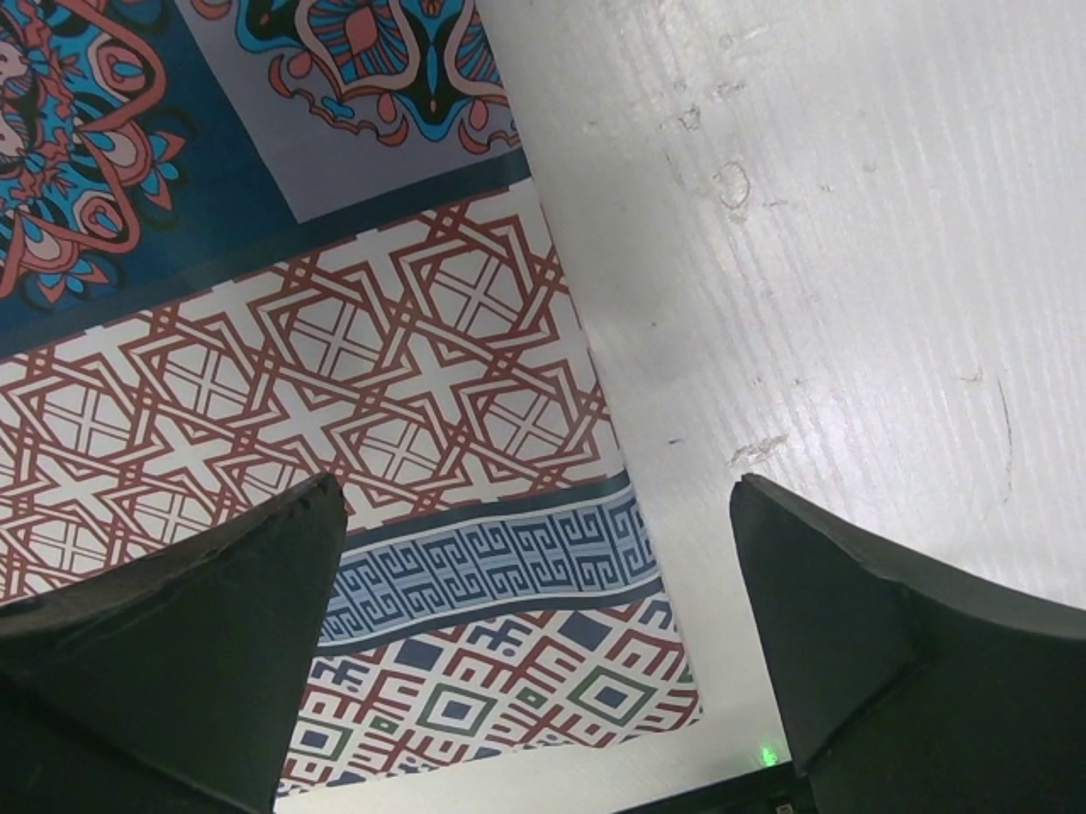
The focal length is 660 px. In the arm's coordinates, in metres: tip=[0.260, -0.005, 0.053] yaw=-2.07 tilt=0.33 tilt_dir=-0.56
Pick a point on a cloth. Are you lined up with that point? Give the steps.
Cloth: at (280, 272)
Spot straight below the gripper: (538, 411)
Error right in the picture ≈ -0.061 m
Error up in the picture ≈ 0.039 m
Picture right, in the arm's axes = (cos(yaw), sin(yaw)) = (cos(-2.07), sin(-2.07)) = (-0.479, -0.878)
Picture up, in the arm's axes = (-sin(yaw), cos(yaw)) = (0.878, -0.479)
Move = error right × picture right + error up × picture up = -0.061 × (-0.479, -0.878) + 0.039 × (0.878, -0.479) = (0.063, 0.035) m
Goal = tip + move = (0.260, -0.005) + (0.063, 0.035) = (0.323, 0.030) m
Distance to move = √(0.063² + 0.035²) = 0.072 m
Lined up (within 0.02 m)? 0.072 ≥ 0.02, so no
